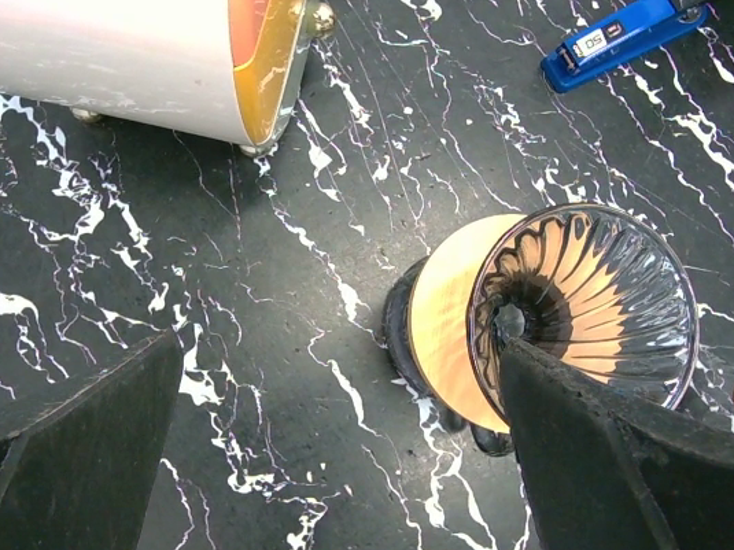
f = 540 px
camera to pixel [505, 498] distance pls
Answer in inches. Looks like 15.2 inches.
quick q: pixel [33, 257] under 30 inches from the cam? yes
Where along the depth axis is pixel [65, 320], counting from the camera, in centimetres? Somewhere near 36.9 centimetres.
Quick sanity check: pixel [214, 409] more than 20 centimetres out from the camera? yes
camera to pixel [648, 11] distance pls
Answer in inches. 16.0 inches, roughly.
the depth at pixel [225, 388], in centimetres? It's 37.5 centimetres away.
